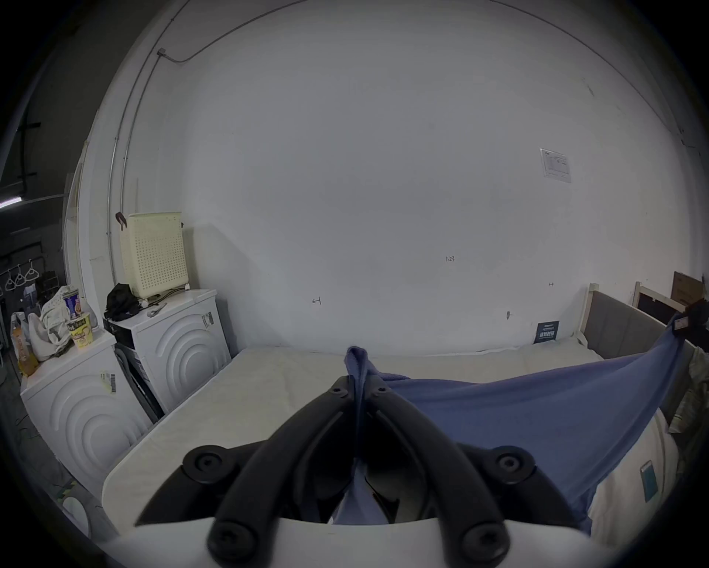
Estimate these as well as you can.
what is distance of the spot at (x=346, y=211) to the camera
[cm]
92.8cm
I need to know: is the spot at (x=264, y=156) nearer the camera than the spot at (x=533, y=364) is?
no
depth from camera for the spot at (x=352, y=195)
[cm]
90.5cm
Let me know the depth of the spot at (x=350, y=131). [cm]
82.7cm
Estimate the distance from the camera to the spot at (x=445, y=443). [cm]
5.2cm
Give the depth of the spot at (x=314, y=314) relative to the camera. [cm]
108.1cm
